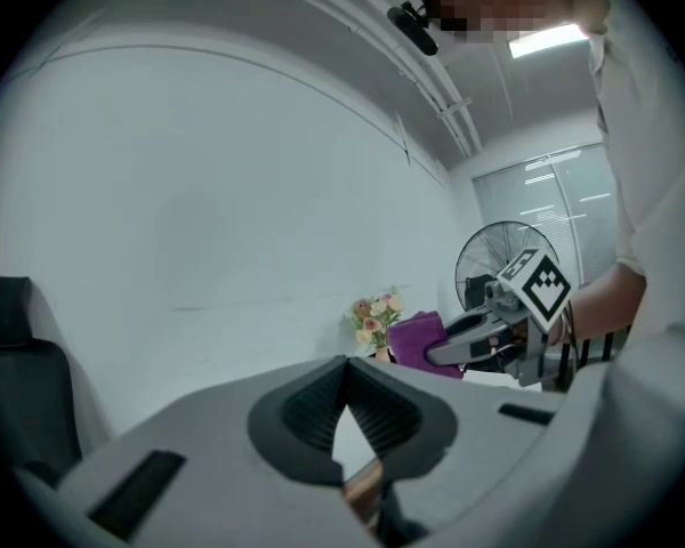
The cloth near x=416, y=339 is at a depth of 0.19 m.
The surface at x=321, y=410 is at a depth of 0.08 m.
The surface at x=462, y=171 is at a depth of 1.91 m.
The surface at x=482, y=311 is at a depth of 0.19 m.
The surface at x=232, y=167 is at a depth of 0.43 m.
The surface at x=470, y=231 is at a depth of 1.91 m.
